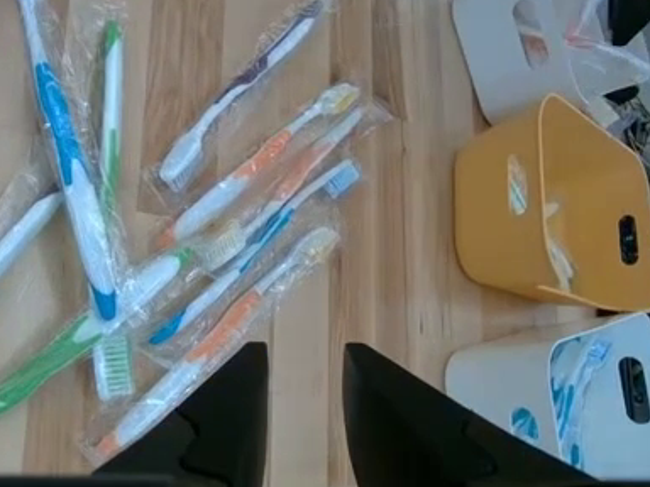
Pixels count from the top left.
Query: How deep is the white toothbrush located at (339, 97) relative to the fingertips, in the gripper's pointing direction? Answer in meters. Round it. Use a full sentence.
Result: The approach depth from the fingertips to the white toothbrush located at (339, 97) is about 0.28 m.
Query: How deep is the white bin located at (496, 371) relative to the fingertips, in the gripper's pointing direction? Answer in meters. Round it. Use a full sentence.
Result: The approach depth from the fingertips to the white bin located at (496, 371) is about 0.23 m.
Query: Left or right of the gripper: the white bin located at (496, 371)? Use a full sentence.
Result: Relative to the gripper, the white bin located at (496, 371) is on the right.
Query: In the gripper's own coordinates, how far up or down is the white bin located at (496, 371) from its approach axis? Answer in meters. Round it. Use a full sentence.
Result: The gripper's vertical error to the white bin located at (496, 371), expressed in its own frame, is 0.14 m down.
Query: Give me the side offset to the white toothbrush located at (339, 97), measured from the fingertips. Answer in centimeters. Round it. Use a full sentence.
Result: The lateral move that lines the hand up with the white toothbrush located at (339, 97) is 4 cm right.
